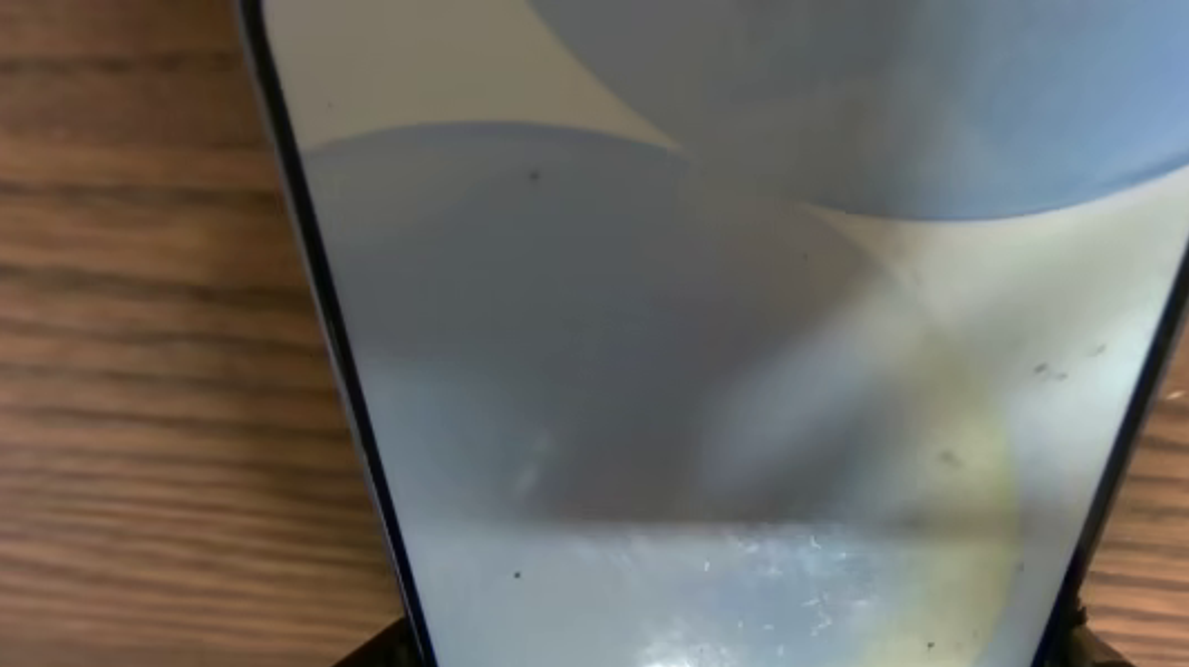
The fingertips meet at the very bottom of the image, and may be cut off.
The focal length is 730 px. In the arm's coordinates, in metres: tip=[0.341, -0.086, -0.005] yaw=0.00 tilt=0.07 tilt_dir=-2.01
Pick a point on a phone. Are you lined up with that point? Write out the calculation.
Phone: at (755, 255)
Spot straight below the gripper: (696, 659)
Offset right in the image ≈ 0.005 m
Offset up in the image ≈ 0.056 m
Image right, in the arm's axes = (cos(yaw), sin(yaw)) = (cos(0.00), sin(0.00)) = (1.000, 0.000)
Image up, in the arm's axes = (-sin(yaw), cos(yaw)) = (0.000, 1.000)
Move = offset right × image right + offset up × image up = 0.005 × (1.000, 0.000) + 0.056 × (0.000, 1.000) = (0.005, 0.056) m
Target = tip + move = (0.341, -0.086) + (0.005, 0.056) = (0.346, -0.030) m
Length of the move = √(0.005² + 0.056²) = 0.056 m
Lined up (within 0.02 m)? 0.056 ≥ 0.02, so no
